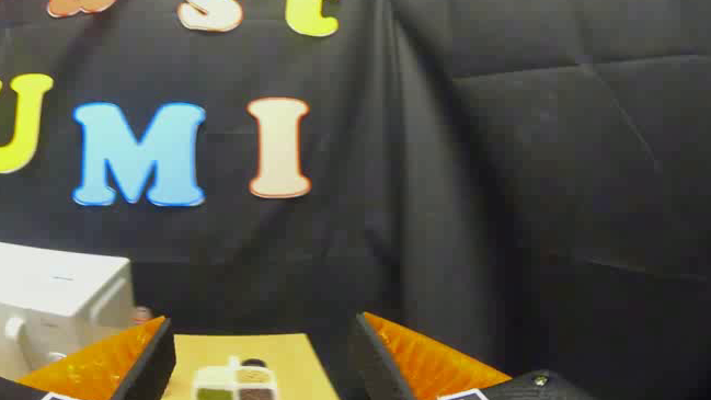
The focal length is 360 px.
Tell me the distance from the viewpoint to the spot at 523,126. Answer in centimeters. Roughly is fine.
58 centimeters
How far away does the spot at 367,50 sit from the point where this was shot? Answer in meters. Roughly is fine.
0.93 meters
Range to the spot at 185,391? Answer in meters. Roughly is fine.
0.51 meters
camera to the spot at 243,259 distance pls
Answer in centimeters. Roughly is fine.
87 centimeters
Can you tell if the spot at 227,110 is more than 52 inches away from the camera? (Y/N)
N
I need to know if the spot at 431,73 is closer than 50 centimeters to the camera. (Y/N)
N
